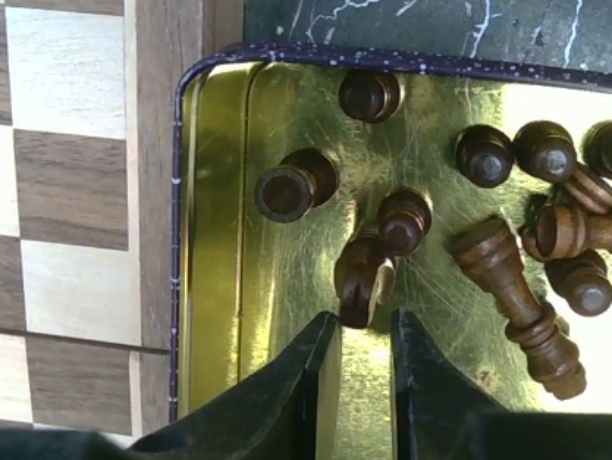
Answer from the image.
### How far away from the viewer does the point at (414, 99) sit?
17.0 centimeters.

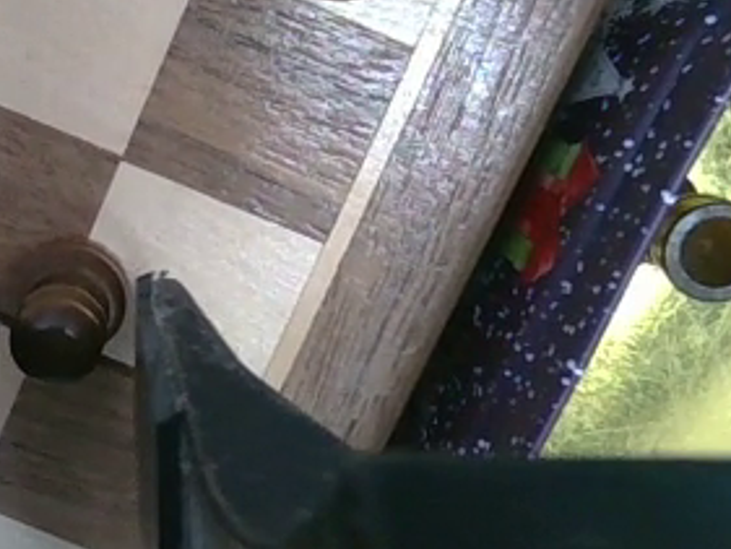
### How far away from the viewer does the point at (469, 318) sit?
17.3 centimeters.

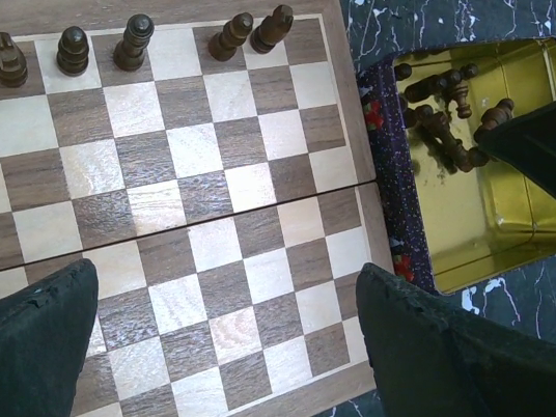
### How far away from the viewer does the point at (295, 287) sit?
29.7 centimeters.

